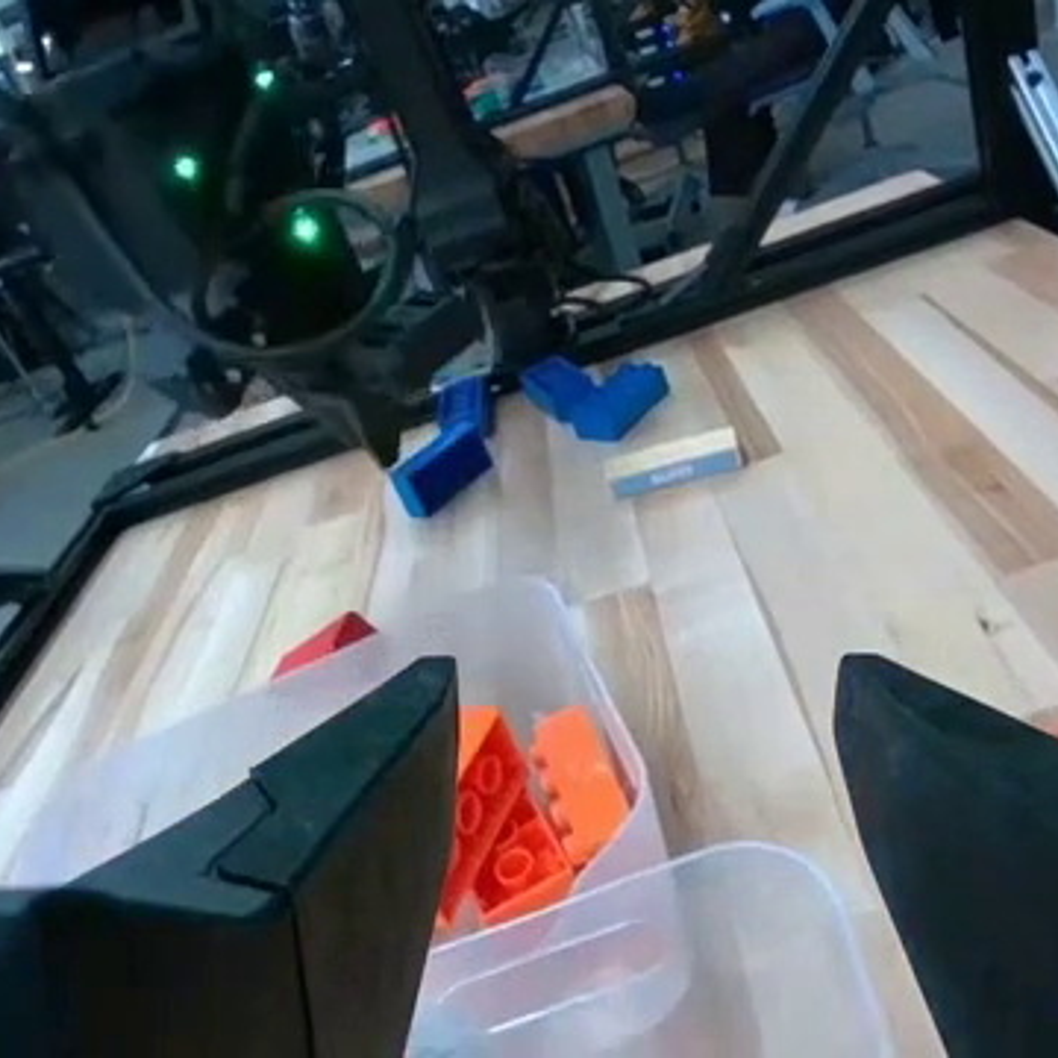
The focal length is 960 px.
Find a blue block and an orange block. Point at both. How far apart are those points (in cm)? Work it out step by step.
Blue block: at (448, 465), depth: about 60.6 cm
Orange block: at (527, 877), depth: about 30.1 cm
Offset across the image: about 16.5 cm
Depth offset = 60.6 - 30.1 = 30.5 cm
Total distance = sqrt(offset across the image^2 + depth offset^2) = sqrt(16.5^2 + 30.5^2) = 34.7 cm
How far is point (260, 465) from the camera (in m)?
0.745
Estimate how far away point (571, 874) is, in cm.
29.6
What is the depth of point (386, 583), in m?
0.546
